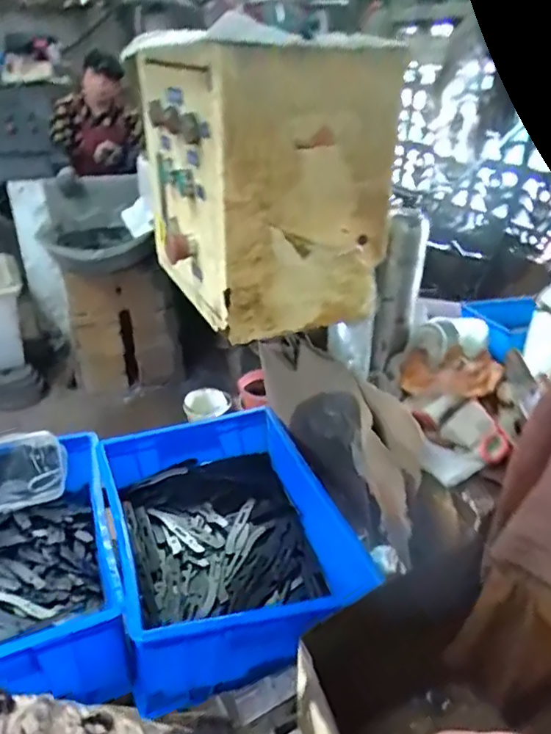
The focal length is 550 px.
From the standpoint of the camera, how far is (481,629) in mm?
561

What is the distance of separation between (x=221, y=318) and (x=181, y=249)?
10.7cm

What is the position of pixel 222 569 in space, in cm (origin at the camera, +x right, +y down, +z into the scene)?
(-7.7, 29.4, 79.1)

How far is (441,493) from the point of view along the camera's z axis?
25.85 inches

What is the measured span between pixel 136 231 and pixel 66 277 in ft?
1.43

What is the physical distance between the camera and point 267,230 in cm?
57.5

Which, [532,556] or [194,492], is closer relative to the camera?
[532,556]

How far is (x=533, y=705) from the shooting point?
0.54 meters

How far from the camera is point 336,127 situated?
0.55 metres

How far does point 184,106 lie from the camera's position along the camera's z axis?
22.57 inches

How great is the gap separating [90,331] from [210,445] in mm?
1658

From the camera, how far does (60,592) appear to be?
30.04 inches

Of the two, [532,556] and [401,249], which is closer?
[532,556]

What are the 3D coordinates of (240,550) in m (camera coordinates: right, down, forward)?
(-0.052, 0.276, 0.819)

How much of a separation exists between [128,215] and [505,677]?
2.49 meters

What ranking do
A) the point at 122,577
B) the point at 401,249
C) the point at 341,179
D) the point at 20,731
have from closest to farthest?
1. the point at 20,731
2. the point at 341,179
3. the point at 122,577
4. the point at 401,249

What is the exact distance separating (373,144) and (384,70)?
7.0 centimetres

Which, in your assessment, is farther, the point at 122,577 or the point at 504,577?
the point at 122,577

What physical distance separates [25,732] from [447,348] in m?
0.68

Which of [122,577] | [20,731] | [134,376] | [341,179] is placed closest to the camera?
[20,731]

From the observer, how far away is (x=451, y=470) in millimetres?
606

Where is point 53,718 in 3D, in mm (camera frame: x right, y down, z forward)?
(-118, 187, 290)

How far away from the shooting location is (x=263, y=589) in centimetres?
78.1
